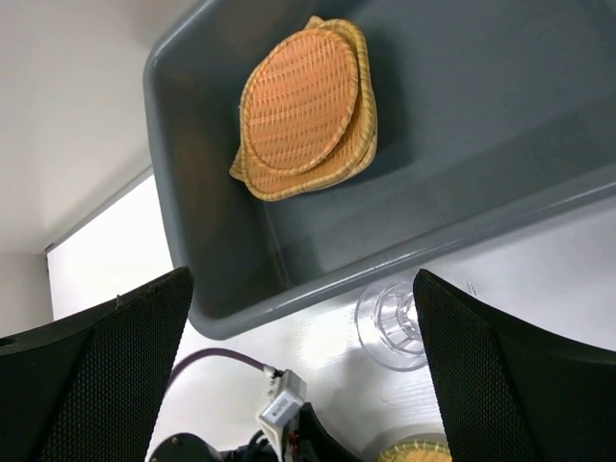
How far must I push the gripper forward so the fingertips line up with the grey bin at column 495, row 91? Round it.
It's 11 in.
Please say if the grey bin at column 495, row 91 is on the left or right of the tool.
It's right for the grey bin at column 495, row 91.
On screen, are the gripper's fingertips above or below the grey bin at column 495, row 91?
The gripper's fingertips appear below the grey bin at column 495, row 91 in the shot.
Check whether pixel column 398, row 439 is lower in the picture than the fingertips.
Yes.
